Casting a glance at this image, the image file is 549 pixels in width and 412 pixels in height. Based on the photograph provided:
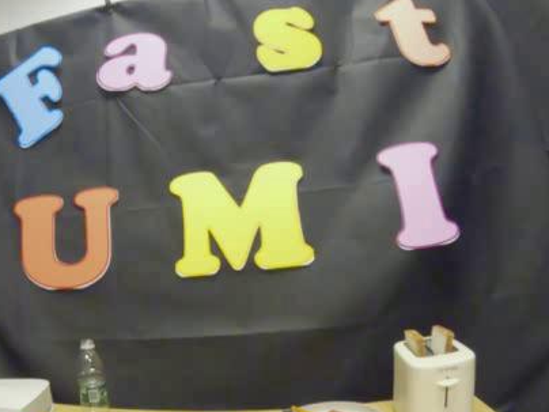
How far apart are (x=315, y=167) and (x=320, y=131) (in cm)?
12.2

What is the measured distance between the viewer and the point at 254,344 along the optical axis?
103.5 centimetres

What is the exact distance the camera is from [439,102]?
117.5cm

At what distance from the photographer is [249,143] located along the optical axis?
1.19m

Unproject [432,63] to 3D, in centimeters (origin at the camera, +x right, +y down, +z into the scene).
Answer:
(50.6, -49.1, 121.6)

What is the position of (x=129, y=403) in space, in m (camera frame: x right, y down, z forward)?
(-0.356, 0.585, 0.987)

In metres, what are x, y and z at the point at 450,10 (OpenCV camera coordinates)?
(0.642, -0.748, 1.266)

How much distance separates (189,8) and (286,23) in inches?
12.56

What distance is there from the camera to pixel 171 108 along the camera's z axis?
1210 mm

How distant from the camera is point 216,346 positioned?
1035 mm

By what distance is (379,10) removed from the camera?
50.39 inches

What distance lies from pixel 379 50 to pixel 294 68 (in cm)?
27.8

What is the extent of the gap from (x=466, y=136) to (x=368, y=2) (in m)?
0.59

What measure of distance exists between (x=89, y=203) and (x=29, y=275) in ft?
0.93

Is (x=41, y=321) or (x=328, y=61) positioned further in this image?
(x=328, y=61)

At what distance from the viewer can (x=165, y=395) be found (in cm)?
99.8

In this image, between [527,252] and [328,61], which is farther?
[328,61]

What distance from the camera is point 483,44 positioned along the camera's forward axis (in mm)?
1218

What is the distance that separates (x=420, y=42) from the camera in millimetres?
1239

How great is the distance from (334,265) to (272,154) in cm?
37.3
